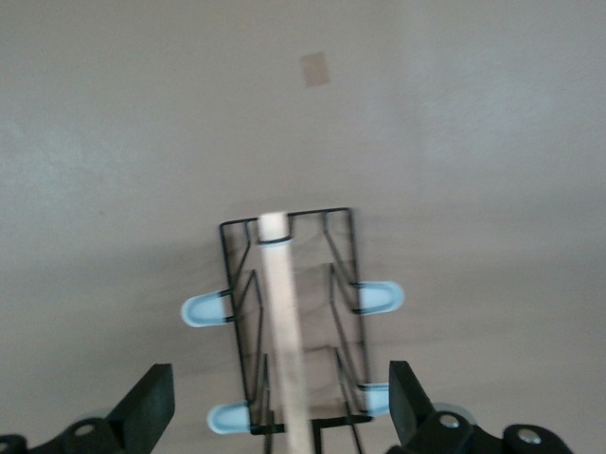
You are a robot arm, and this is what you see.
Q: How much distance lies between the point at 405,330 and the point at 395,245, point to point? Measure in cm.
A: about 9.2 cm
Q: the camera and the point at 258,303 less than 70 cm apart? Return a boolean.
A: true
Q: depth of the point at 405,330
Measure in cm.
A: about 38.4 cm
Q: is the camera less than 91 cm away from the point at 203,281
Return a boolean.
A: true
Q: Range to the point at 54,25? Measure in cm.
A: about 34.2 cm
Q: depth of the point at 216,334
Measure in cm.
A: about 38.2 cm
